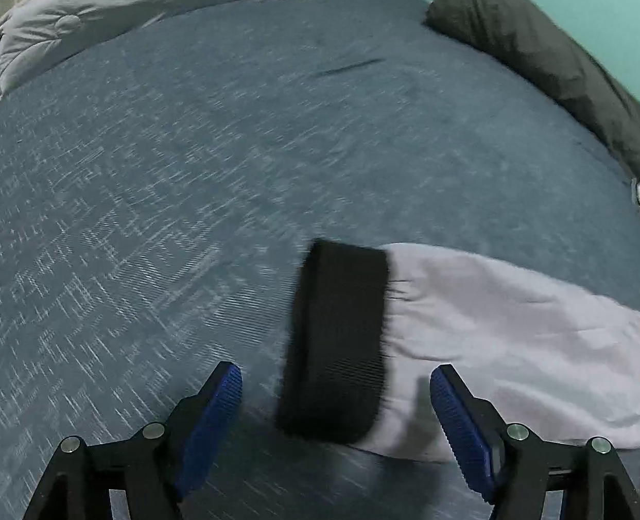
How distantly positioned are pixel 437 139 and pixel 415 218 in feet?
0.396

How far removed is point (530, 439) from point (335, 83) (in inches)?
12.68

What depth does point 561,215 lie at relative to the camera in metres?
0.283

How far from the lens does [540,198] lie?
0.284 m

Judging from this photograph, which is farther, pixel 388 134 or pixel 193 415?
pixel 388 134

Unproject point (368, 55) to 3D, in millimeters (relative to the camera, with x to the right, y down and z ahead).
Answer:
(59, -267, 347)

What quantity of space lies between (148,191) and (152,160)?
0.096ft

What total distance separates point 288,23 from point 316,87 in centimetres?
19.9

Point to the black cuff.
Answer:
[336, 341]

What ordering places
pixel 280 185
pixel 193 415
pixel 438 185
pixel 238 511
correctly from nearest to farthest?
pixel 193 415 → pixel 238 511 → pixel 280 185 → pixel 438 185

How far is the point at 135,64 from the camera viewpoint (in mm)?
244

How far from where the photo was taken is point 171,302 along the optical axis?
14.2 centimetres

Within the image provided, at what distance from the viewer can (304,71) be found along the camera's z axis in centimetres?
28.5

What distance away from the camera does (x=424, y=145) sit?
10.37 inches

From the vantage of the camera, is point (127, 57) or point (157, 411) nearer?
point (157, 411)

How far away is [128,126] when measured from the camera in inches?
7.84

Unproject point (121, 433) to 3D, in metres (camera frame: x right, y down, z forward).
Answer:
(-0.089, 0.074, 0.104)

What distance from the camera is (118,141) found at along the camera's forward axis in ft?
0.625
